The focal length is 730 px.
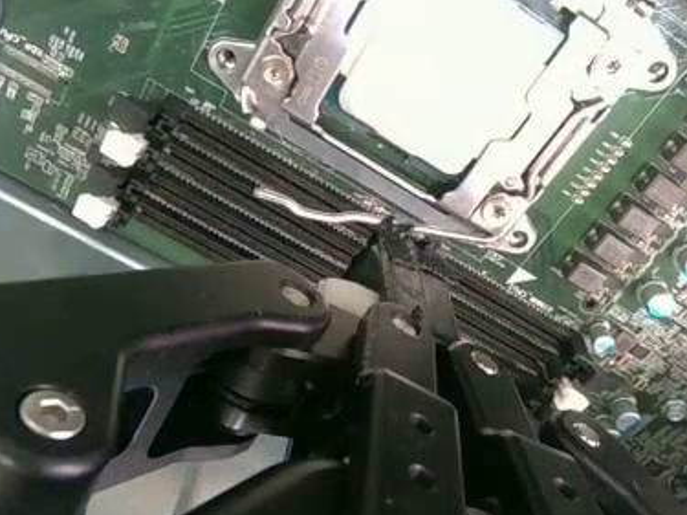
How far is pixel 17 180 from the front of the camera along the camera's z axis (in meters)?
0.211

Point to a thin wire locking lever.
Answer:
(319,217)

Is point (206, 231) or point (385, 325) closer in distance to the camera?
point (385, 325)

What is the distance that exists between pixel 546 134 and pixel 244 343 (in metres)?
0.119

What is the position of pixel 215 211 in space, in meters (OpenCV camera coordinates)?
(-0.037, -0.013, 0.210)

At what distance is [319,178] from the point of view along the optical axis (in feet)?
0.671

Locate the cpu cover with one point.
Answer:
(294,43)

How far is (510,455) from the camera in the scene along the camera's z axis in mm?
96

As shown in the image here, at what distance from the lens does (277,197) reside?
8.10 inches

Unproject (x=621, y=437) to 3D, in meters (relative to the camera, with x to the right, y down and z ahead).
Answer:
(0.093, 0.060, 0.239)

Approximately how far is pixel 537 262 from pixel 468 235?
2.3cm

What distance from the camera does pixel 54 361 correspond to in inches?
2.98

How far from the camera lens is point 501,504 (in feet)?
0.304

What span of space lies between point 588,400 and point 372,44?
13.1 cm

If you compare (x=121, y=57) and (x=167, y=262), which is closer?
(x=121, y=57)

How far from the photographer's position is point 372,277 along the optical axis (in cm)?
14.4

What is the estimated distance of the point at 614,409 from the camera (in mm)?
231

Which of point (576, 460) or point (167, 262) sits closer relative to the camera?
point (576, 460)
